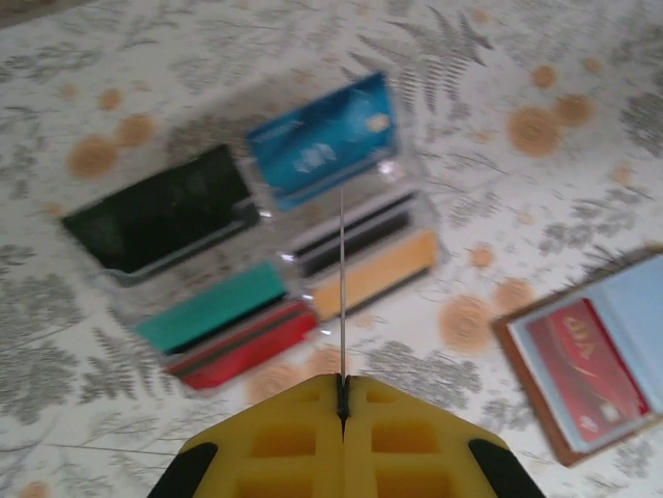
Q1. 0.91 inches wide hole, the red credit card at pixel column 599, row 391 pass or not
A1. no

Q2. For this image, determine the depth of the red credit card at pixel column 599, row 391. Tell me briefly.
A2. Approximately 11 inches.

